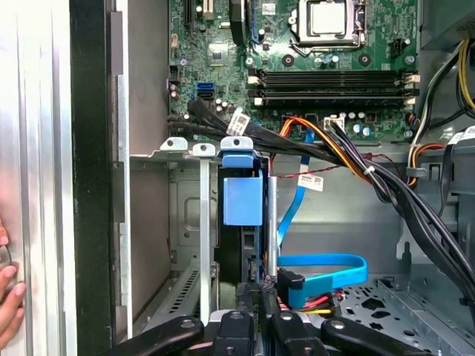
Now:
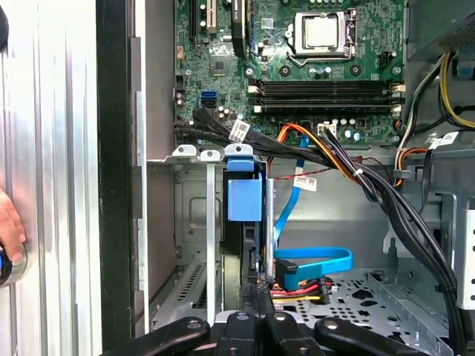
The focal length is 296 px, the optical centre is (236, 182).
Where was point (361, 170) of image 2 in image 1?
[373, 168]
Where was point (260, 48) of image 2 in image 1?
[261, 36]
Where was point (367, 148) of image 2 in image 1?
[377, 144]
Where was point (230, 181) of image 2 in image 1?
[226, 179]
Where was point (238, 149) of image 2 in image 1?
[236, 142]
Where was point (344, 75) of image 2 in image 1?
[352, 65]
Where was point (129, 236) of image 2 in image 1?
[109, 242]
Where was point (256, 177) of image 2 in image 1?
[256, 175]
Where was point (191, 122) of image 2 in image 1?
[187, 116]
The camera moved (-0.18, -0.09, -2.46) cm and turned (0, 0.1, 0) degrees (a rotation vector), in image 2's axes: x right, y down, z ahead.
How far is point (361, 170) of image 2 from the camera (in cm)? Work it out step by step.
In image 1: (373, 168)
Lens distortion: small
With the camera's turn undone = (373, 168) rotated by (0, -0.1, 0) degrees = (372, 168)
Disparity in x = 372 − 361 = 11 px
Pixels from centre = 372 − 236 = 136 px
Depth = (focal length × move right − pixels from centre × move ahead) ÷ disparity = (296 × (-0.18) − 136 × (-2.46)) ÷ 11 = (-53.28 − (-334.56)) ÷ 11 = 281.28 ÷ 11 = 25.6 cm
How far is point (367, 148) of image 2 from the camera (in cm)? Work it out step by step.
In image 1: (377, 144)
Lens distortion: small
With the camera's turn undone = (377, 144) rotated by (0, -0.1, 0) degrees = (376, 144)
Disparity in x = 376 − 367 = 9 px, too small to triangulate
Depth ≈ 32.2 cm
